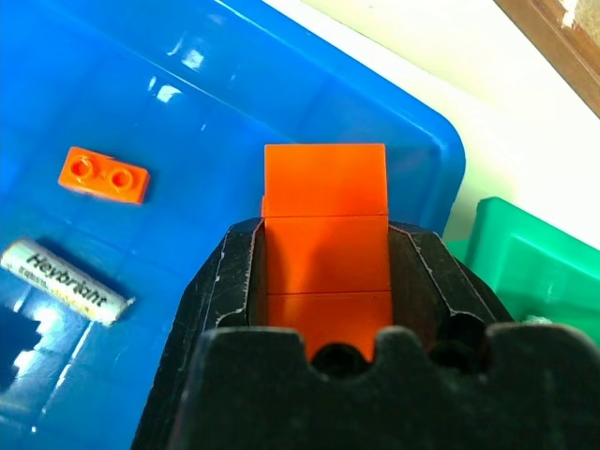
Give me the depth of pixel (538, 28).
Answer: 235 mm
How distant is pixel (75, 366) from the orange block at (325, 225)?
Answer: 118 mm
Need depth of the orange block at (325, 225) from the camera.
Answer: 97 mm
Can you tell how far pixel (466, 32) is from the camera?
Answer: 226 mm
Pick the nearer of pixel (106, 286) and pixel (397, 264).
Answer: pixel (397, 264)
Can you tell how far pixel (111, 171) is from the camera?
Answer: 151 mm
